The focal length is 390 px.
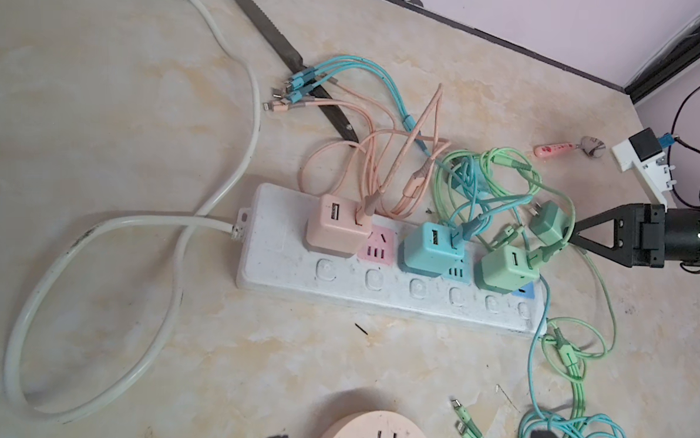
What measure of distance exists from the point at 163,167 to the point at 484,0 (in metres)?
0.53

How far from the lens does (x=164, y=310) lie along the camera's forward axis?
291mm

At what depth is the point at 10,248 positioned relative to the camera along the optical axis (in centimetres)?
27.7

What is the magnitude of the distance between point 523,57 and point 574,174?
20.6 centimetres

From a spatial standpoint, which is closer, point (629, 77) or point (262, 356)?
point (262, 356)

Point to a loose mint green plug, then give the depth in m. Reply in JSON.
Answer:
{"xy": [550, 220], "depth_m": 0.340}

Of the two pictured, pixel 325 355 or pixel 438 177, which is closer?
pixel 325 355

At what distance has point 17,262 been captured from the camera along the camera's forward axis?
274 mm

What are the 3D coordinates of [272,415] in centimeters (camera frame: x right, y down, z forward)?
(-5.3, 13.2, 28.8)

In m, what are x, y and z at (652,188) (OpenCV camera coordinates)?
(0.345, -0.033, 0.406)

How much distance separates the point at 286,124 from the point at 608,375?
0.45 m

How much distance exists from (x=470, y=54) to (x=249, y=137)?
0.37 metres

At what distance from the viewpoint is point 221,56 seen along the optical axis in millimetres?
395

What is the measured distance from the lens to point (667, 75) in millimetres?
742

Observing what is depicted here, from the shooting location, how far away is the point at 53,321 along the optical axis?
0.27m

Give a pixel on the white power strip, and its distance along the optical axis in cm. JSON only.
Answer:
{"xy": [379, 294], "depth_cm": 32.4}

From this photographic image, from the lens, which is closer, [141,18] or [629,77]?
[141,18]

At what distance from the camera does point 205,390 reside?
0.28 m

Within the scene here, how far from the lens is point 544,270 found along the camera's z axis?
456mm
